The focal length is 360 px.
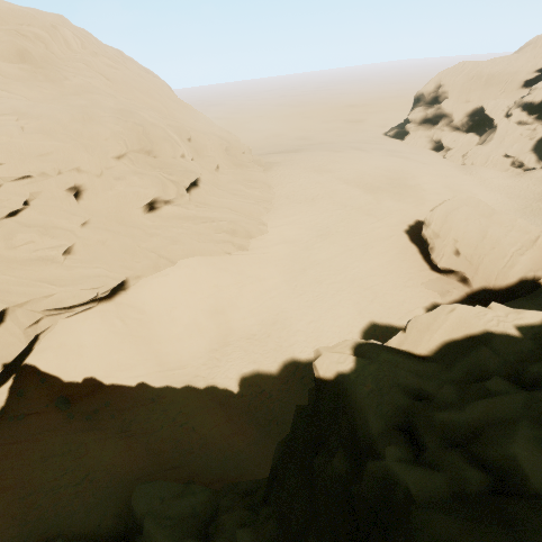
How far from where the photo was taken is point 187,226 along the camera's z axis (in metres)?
26.8

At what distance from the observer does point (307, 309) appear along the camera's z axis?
2660 centimetres

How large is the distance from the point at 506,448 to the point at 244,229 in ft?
82.7

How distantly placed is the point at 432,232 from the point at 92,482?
29173 mm

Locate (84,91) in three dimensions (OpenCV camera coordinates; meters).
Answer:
(-13.93, -13.44, 24.87)

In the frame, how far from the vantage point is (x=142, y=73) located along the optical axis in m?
32.1

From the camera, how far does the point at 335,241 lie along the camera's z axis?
3237cm

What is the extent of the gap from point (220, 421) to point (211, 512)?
7056mm

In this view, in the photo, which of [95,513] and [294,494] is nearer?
[294,494]

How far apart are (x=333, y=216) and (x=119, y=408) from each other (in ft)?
82.5

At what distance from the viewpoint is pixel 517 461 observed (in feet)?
21.2

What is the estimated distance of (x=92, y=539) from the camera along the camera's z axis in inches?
513

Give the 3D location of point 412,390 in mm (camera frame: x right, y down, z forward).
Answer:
(3234, 2716, 8891)

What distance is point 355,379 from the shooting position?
9.16 metres

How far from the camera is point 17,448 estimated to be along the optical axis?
50.0 ft

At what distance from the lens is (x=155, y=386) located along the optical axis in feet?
65.9

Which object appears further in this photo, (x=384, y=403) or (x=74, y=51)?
(x=74, y=51)

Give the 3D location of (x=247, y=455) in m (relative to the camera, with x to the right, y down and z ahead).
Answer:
(-1.13, 8.48, 17.61)

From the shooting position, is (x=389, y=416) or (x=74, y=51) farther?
(x=74, y=51)

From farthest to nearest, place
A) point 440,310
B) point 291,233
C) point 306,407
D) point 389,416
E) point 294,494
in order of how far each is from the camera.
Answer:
point 291,233, point 306,407, point 440,310, point 294,494, point 389,416

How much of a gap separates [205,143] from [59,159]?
16.9 metres

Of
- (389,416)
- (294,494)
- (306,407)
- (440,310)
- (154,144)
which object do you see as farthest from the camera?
(154,144)

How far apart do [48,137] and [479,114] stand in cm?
7237
